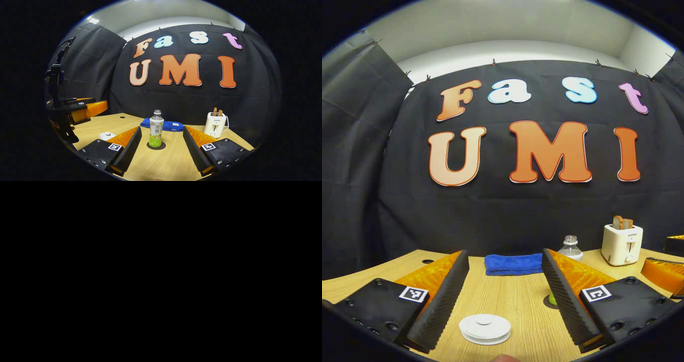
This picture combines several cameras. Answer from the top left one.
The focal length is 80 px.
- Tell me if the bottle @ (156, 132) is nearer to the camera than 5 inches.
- No.
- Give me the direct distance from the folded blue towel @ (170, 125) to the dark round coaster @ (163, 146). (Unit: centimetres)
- That's roughly 23.7 centimetres.
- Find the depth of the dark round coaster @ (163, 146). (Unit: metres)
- It's roughly 0.282 metres from the lens.
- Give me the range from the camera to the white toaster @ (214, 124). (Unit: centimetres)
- About 31.5 centimetres from the camera.
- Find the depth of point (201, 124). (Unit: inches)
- It's about 20.8 inches away.
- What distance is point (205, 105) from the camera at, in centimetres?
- I'd estimate 51.8 centimetres.
